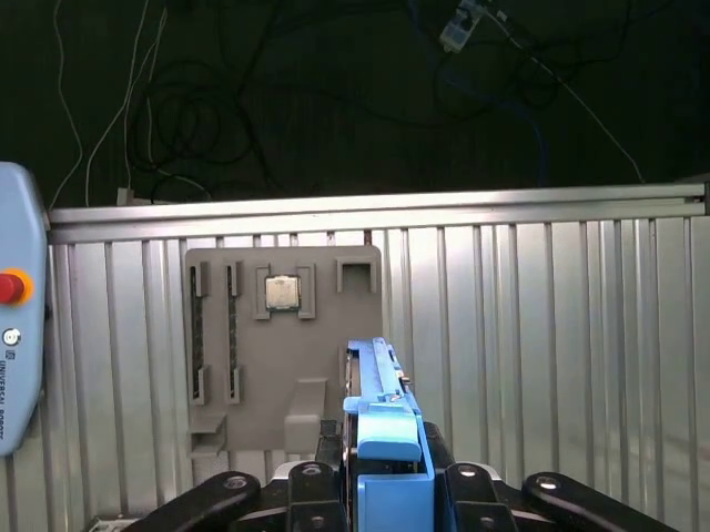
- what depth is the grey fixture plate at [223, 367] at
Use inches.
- 18.2 in
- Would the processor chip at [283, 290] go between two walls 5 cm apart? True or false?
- true
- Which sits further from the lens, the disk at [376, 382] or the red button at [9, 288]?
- the red button
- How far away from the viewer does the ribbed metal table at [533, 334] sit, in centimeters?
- 48.7 cm
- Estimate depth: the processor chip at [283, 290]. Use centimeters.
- 45.4 cm
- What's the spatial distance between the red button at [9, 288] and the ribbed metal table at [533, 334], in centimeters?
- 53.6 cm
